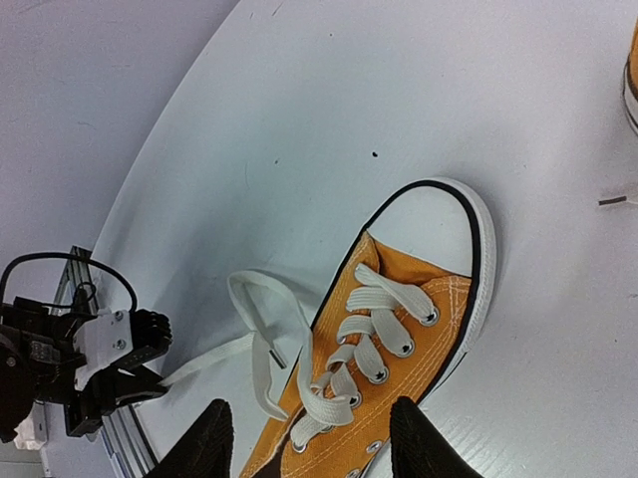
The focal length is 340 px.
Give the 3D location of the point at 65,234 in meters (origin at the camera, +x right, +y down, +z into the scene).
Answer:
(-0.454, -0.010, 0.522)

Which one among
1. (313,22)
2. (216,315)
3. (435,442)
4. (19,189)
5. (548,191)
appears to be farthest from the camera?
(19,189)

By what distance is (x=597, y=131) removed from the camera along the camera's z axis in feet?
0.478

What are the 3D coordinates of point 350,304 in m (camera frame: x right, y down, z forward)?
(0.019, 0.032, 0.167)

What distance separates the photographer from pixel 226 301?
28.7 centimetres

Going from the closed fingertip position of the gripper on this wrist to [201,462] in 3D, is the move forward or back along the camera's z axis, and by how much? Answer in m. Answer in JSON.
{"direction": "back", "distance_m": 0.029}

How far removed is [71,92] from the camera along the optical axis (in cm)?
41.7

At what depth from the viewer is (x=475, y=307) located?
0.470ft

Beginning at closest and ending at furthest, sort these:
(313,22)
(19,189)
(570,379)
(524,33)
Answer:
(570,379), (524,33), (313,22), (19,189)

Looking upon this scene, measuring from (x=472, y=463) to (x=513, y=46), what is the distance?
269mm

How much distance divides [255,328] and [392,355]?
0.136 m

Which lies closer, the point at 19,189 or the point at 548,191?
the point at 548,191

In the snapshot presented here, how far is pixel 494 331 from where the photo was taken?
0.160 metres

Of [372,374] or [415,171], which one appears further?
[415,171]

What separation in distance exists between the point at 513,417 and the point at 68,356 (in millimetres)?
312

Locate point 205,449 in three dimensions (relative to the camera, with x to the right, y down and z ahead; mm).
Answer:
(-25, 50, 68)

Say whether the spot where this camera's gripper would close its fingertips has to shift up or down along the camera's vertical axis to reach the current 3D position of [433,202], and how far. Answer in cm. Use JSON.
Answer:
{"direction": "up", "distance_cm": 6.9}

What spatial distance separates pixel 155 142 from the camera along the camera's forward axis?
492 millimetres

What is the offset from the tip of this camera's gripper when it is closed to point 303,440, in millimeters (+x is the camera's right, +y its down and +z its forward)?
(-6, 41, 46)

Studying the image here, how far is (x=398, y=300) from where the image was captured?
146mm

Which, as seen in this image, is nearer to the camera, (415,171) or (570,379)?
(570,379)

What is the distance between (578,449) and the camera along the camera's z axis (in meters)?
0.113

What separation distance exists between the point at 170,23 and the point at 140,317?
0.493 m

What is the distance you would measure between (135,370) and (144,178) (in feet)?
1.010

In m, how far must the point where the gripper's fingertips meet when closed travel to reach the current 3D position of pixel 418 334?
0.066

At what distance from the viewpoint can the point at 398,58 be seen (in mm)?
249

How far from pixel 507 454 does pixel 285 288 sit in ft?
0.602
